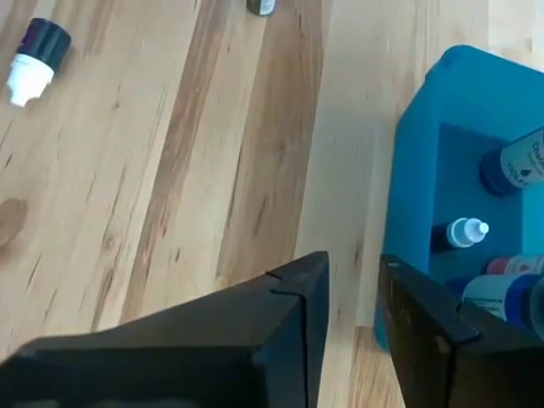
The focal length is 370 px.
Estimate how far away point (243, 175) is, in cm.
22.7
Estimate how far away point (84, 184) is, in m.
0.202
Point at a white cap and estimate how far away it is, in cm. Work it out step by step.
Pixel: (33, 74)
Opposite edges: (15, 104), (37, 60)
Size in the image = sqrt((37 - 15)^2 + (104 - 60)^2) = 49 px
True size: about 2.6 cm
Depth = focal length * true size / size in the image = 370 * 2.6 / 49 = 19.6 cm
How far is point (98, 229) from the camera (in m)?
0.199
